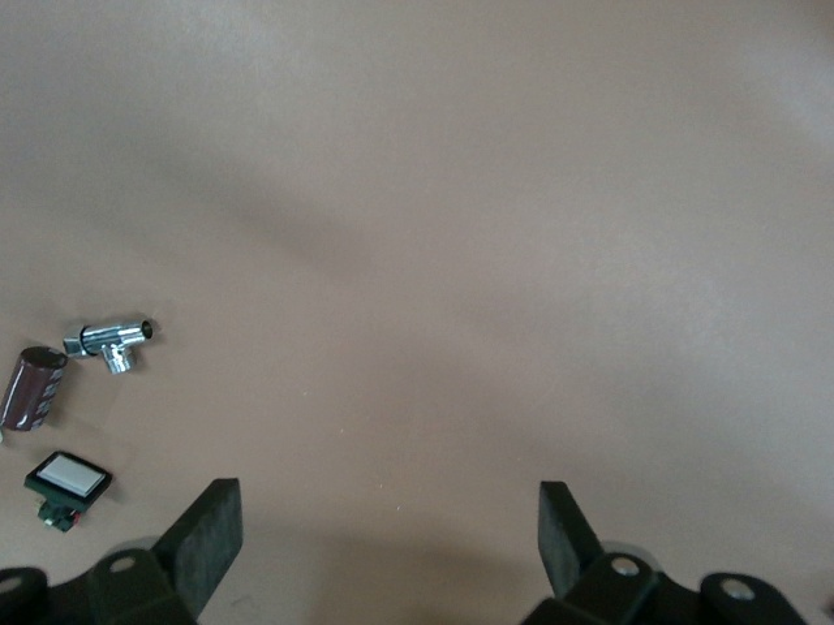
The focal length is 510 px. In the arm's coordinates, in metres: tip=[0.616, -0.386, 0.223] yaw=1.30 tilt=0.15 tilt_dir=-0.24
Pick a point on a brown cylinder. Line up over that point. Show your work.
Brown cylinder: at (39, 370)
Spot straight below the gripper: (405, 329)
Offset right in the picture ~ -0.270 m
Offset up in the picture ~ -0.020 m
Picture right, in the arm's axes = (cos(yaw), sin(yaw)) = (cos(1.30), sin(1.30)) = (0.267, 0.964)
Picture up, in the arm's axes = (-sin(yaw), cos(yaw)) = (-0.964, 0.267)
Move = offset right * picture right + offset up * picture up = -0.270 * (0.267, 0.964) + (-0.020) * (-0.964, 0.267) = (-0.053, -0.266) m
Target = tip + move = (0.616, -0.386) + (-0.053, -0.266) = (0.563, -0.652) m
Length of the move = sqrt((-0.053)**2 + (-0.266)**2) = 0.271 m
Already lined up (within 0.02 m)? 0.271 >= 0.02, so no
